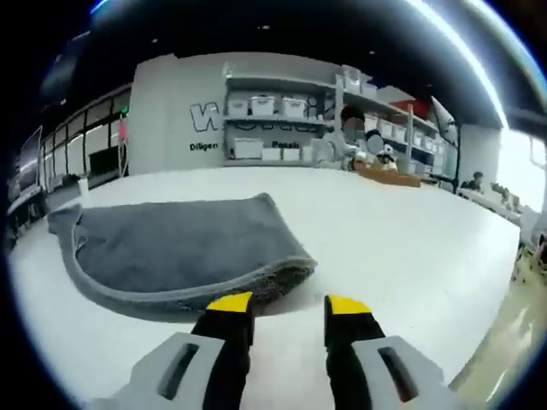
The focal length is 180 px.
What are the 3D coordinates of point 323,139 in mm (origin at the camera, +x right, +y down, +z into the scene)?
(337, -608, 1387)

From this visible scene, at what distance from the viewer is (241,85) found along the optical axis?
6.538 feet

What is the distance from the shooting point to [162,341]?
0.091 metres

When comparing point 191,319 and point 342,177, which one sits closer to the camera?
point 191,319

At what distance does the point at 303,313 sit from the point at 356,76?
297.8cm

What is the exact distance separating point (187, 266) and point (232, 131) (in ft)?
8.793

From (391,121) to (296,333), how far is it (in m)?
3.956

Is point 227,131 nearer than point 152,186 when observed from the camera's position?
No

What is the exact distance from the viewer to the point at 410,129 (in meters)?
2.341

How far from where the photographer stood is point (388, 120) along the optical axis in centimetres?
280.6

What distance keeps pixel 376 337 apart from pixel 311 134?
9.826 ft

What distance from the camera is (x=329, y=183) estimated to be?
70.3 cm

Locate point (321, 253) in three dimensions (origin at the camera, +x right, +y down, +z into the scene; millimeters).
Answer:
(52, 54, 233)

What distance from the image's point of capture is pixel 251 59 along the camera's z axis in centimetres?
206.7

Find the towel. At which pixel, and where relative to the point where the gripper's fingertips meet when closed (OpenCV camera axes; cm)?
(179, 248), offset (-14.7, -0.9, 8.1)

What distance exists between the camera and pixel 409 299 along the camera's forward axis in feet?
0.463

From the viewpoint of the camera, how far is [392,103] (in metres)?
2.842

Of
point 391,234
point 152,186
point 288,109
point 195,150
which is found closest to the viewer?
point 391,234
